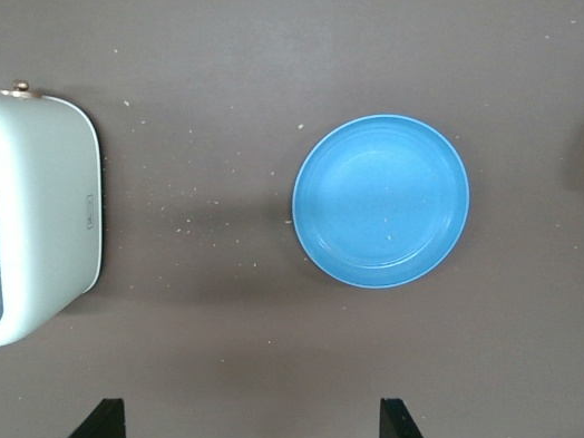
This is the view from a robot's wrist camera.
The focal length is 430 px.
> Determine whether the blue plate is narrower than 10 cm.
No.
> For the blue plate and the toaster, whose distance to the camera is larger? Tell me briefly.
The blue plate, by depth.
